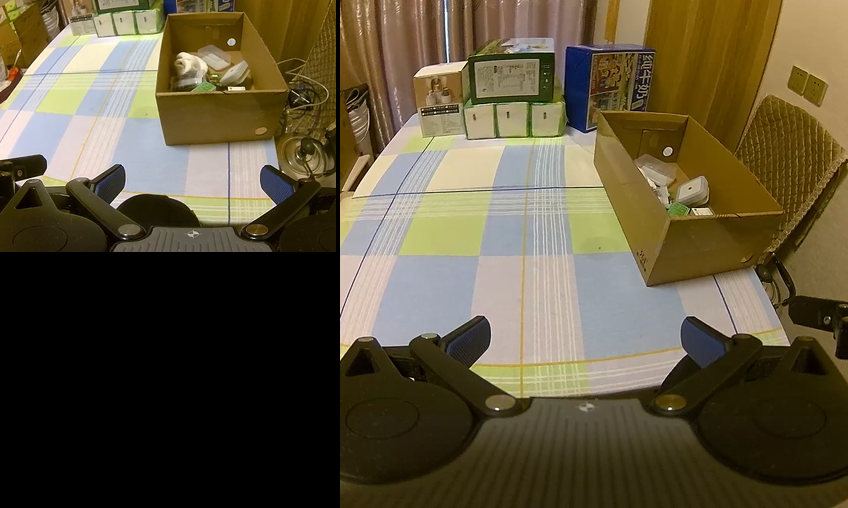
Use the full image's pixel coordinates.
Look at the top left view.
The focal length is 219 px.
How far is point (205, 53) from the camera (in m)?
0.585
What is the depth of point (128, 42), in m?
0.715
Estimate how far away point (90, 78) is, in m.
0.585
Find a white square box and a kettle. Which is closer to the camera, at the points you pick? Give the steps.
White square box: pixel (234, 71), depth ≈ 48.6 cm
Kettle: pixel (307, 155), depth ≈ 54.5 cm
Compare the depths: 48.6 < 54.5
Closer to the camera: white square box
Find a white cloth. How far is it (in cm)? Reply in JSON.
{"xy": [189, 64], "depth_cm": 51.3}
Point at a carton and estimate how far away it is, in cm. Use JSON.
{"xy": [217, 111], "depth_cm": 35.3}
